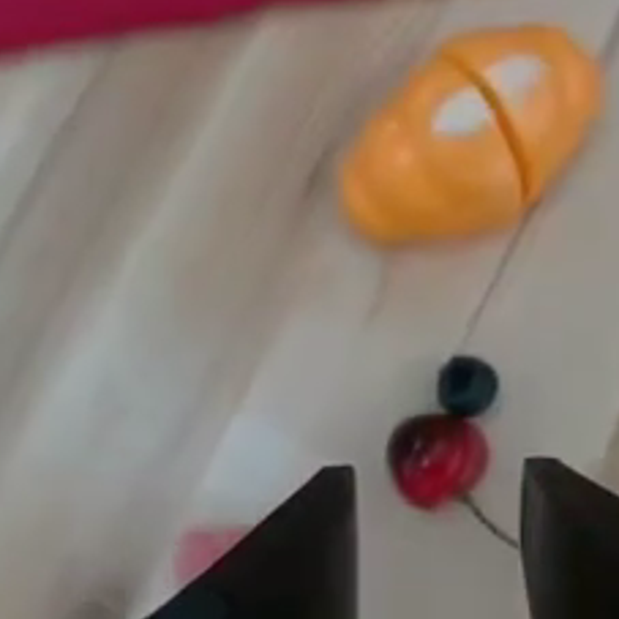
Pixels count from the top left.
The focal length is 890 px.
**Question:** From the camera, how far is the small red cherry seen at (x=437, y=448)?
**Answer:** 20.2 cm, roughly.

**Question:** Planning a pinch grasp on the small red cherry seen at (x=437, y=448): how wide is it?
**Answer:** I'd estimate 2.3 cm.

